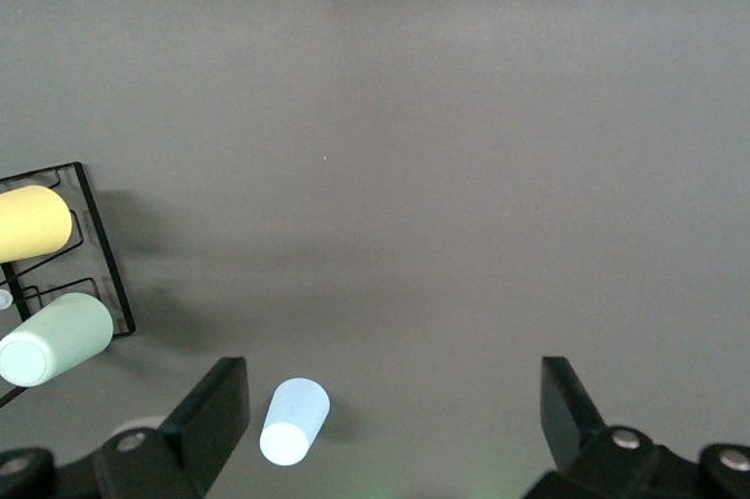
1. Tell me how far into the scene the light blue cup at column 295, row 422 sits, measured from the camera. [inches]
23.0 inches
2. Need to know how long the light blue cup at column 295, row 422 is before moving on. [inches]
4.2 inches
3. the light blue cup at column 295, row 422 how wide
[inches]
2.7 inches
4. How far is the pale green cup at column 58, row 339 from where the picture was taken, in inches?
19.4 inches
